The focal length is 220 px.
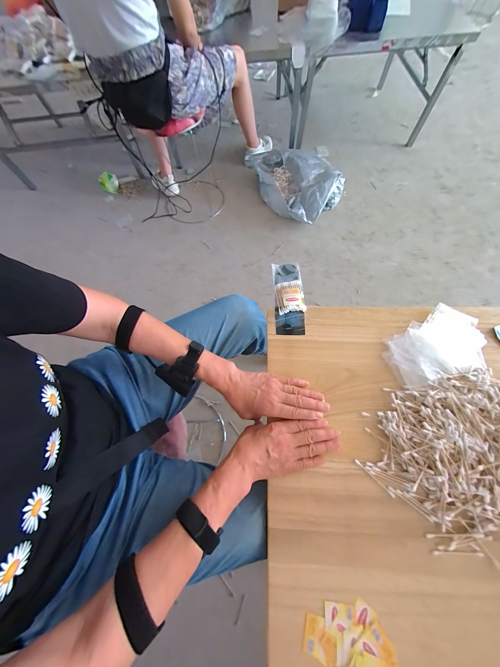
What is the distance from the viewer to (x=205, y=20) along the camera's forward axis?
1121mm

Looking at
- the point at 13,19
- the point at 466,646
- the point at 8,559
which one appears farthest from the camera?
the point at 13,19

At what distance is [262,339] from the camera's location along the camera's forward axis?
2.004ft

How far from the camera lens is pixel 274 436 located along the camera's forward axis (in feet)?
1.162

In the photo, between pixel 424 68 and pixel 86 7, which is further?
pixel 424 68

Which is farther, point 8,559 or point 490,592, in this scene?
point 490,592

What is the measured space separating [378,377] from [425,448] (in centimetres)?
12.4

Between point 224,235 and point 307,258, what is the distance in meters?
0.476

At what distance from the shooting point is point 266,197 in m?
1.256

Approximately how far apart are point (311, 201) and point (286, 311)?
1.043 m

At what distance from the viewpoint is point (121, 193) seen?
1.350 meters

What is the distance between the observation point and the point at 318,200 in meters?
1.186

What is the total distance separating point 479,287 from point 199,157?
1.654 metres

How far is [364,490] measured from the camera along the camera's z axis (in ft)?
1.154

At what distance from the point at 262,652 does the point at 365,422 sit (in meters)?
0.824

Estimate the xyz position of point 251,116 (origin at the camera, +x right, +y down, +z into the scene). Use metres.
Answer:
(0.008, -1.157, 1.170)

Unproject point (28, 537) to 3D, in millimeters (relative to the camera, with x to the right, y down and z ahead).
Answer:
(-196, 180, 194)

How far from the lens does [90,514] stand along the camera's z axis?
266 mm

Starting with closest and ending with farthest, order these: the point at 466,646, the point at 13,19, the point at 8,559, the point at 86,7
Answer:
1. the point at 8,559
2. the point at 466,646
3. the point at 86,7
4. the point at 13,19

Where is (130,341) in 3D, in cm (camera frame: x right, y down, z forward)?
(-18.2, 1.3, 33.6)

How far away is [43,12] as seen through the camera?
1.039 meters

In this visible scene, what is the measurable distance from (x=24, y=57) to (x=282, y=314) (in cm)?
175.9

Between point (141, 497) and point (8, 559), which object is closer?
point (8, 559)
